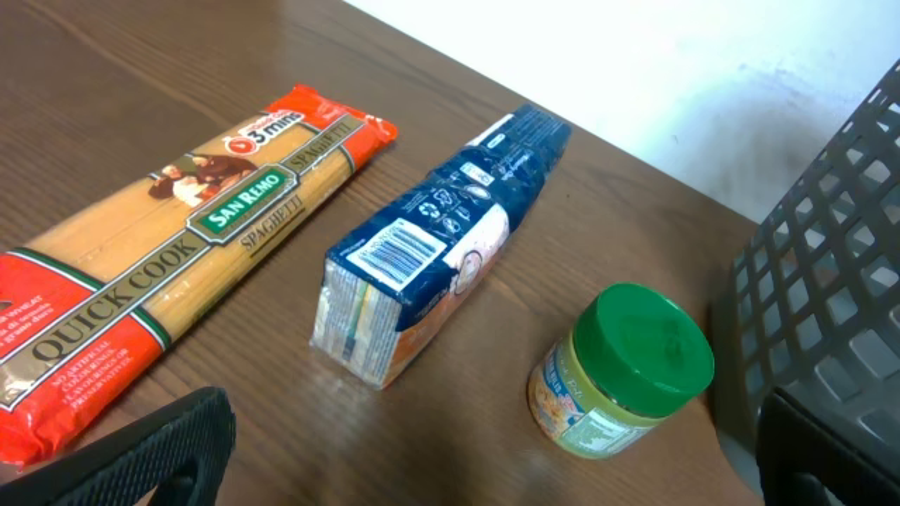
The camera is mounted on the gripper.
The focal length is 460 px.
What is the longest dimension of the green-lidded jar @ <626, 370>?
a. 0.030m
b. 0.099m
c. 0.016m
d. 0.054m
b
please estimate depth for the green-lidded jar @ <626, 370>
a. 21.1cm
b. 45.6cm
a
